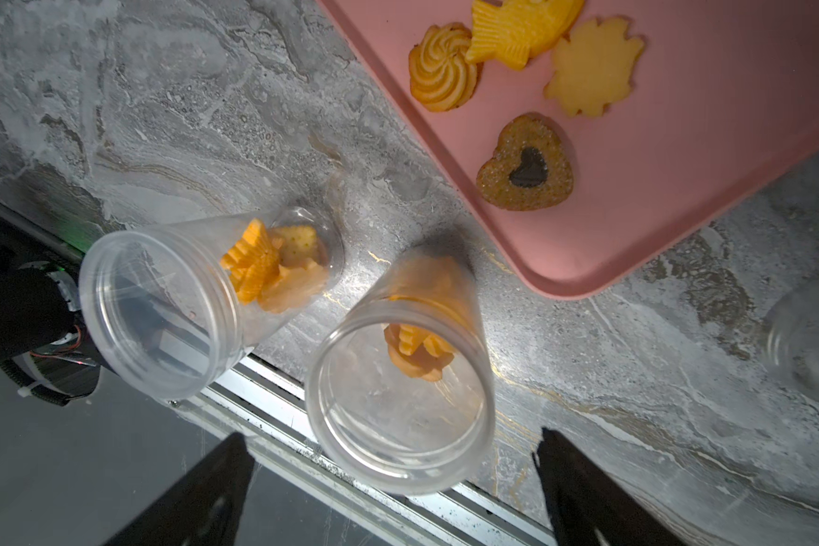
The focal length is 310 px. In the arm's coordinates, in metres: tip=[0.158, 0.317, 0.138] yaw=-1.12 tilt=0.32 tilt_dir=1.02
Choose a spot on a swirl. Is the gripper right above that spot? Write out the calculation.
Swirl: at (443, 74)
Going straight down, the gripper lands at: (432, 312)
Offset right in the picture ≈ 0.005 m
Offset up in the picture ≈ 0.136 m
Picture right, in the arm's axes = (cos(yaw), sin(yaw)) = (cos(-1.12), sin(-1.12)) = (0.436, -0.900)
Picture up, in the arm's axes = (-sin(yaw), cos(yaw)) = (0.900, 0.436)
Move = offset right × picture right + offset up × picture up = 0.005 × (0.436, -0.900) + 0.136 × (0.900, 0.436) = (0.125, 0.055) m
Goal = tip + move = (0.158, 0.317) + (0.125, 0.055) = (0.283, 0.372) m
Length of the move = √(0.125² + 0.055²) = 0.137 m
Lined up (within 0.02 m)? 0.137 ≥ 0.02, so no
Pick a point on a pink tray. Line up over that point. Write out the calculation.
Pink tray: at (743, 96)
Going straight down, the gripper lands at: (432, 312)
Offset right in the picture ≈ 0.157 m
Offset up in the picture ≈ 0.121 m
Picture right, in the arm's axes = (cos(yaw), sin(yaw)) = (cos(-1.12), sin(-1.12)) = (0.436, -0.900)
Picture up, in the arm's axes = (-sin(yaw), cos(yaw)) = (0.900, 0.436)
Move = offset right × picture right + offset up × picture up = 0.157 × (0.436, -0.900) + 0.121 × (0.900, 0.436) = (0.177, -0.089) m
Goal = tip + move = (0.158, 0.317) + (0.177, -0.089) = (0.335, 0.228) m
Length of the move = √(0.177² + (-0.089)²) = 0.198 m
Lined up to begin with (within 0.02 m)? 0.198 ≥ 0.02, so no
